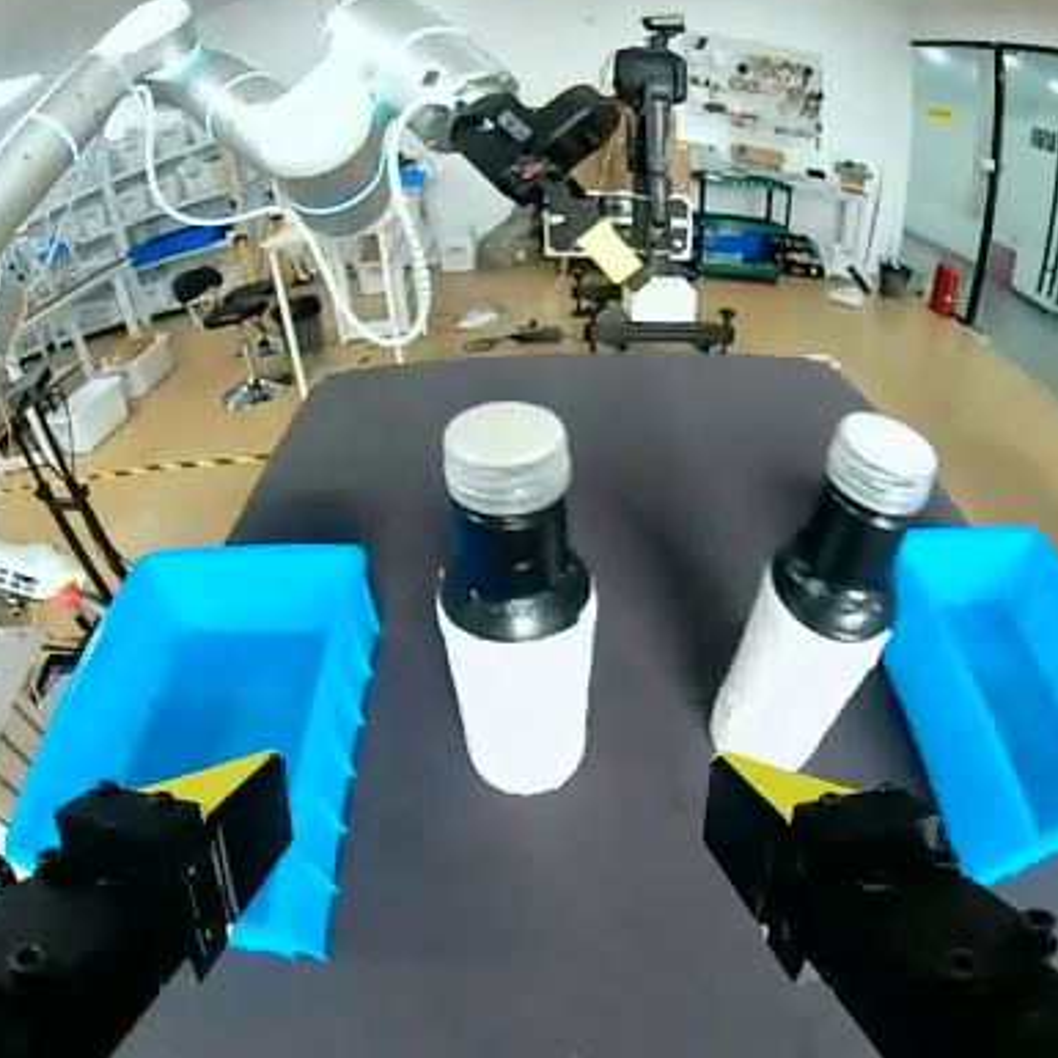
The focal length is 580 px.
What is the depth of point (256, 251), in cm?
320.8
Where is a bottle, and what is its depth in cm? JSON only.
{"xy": [825, 605], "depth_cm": 20.8}
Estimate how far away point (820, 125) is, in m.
3.129
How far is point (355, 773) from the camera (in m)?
0.301
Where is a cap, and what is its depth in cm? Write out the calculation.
Pixel: (509, 468)
Opposite edges: (443, 458), (567, 458)
Apparent span = 567 − 443 = 124 px
Physical span ≈ 3.8 cm
Depth = focal length × physical span ÷ apparent span = 580 × 3.8 ÷ 124 = 17.8 cm
